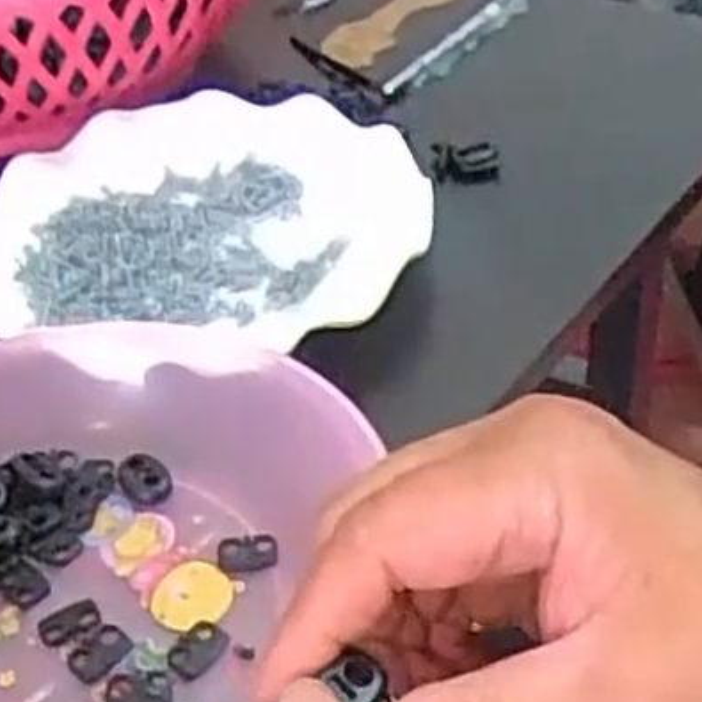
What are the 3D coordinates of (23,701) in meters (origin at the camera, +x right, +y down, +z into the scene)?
(-0.092, 0.098, 0.344)

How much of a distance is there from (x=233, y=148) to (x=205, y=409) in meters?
0.171

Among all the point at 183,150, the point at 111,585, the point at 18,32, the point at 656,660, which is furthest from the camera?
the point at 183,150

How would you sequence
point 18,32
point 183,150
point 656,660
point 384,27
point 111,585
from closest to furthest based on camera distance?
point 656,660 < point 111,585 < point 18,32 < point 183,150 < point 384,27

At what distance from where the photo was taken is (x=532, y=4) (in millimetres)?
663

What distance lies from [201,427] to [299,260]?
109 millimetres

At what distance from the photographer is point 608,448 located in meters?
0.251

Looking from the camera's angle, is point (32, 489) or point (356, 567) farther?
point (32, 489)

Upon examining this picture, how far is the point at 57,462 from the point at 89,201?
0.149m

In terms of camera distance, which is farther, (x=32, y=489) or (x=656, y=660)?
(x=32, y=489)

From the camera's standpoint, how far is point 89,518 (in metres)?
0.390

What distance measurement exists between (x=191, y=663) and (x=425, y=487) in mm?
129

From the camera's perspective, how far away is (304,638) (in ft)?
0.824

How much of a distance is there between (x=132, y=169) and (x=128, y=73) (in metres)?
0.043

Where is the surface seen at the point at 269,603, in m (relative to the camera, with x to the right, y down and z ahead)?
(-0.025, 0.075, 0.370)

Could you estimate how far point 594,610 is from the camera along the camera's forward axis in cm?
24.9

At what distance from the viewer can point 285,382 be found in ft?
1.303

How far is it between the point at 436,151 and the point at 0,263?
0.646 ft

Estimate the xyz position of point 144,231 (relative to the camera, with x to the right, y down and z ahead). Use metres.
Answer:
(-0.085, -0.049, 0.502)

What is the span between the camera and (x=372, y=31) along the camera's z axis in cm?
64.7

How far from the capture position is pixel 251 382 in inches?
15.85

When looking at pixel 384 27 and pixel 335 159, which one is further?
pixel 384 27

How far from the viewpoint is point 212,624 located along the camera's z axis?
360 mm
